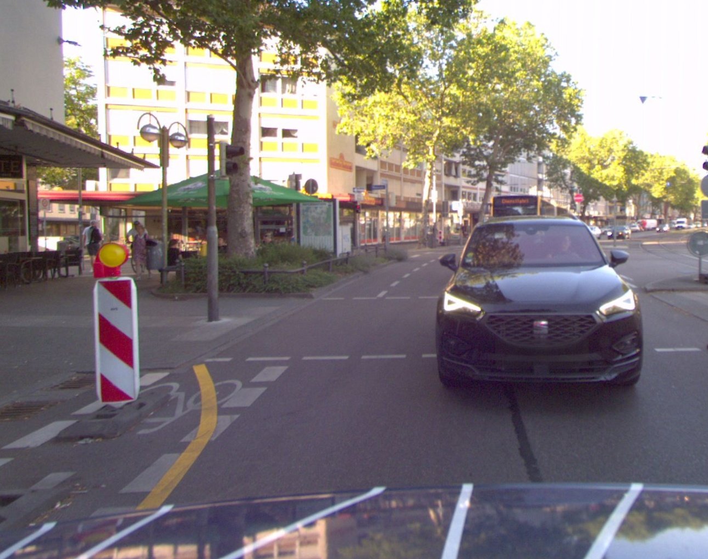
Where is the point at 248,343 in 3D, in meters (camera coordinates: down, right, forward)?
(0.92, -1.44, 8.06)

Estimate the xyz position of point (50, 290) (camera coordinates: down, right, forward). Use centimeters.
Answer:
(18, -755, 1528)

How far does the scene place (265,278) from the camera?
11.6 metres

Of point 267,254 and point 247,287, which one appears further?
point 267,254

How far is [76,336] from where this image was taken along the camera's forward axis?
442 centimetres

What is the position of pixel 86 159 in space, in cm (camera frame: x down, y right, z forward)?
(-361, -757, 1670)

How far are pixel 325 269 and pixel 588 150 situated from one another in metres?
65.2

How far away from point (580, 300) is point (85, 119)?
55.4 meters

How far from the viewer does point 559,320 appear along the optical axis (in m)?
3.82

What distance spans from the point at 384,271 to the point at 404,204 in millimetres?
23812

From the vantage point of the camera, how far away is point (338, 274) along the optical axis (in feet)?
49.1

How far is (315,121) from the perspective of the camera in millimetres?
33257

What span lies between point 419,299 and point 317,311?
7.33ft

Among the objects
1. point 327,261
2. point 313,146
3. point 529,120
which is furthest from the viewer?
point 529,120

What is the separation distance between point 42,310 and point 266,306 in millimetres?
4207

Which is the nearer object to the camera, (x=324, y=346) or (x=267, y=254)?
(x=324, y=346)

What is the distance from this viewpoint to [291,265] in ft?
43.0

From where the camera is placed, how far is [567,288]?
14.4 ft

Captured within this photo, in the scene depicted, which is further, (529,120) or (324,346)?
(529,120)

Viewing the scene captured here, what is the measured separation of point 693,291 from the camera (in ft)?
32.0

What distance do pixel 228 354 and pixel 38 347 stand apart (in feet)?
9.49

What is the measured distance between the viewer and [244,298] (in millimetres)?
11777

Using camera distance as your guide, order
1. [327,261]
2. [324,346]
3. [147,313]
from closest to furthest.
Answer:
[324,346], [147,313], [327,261]
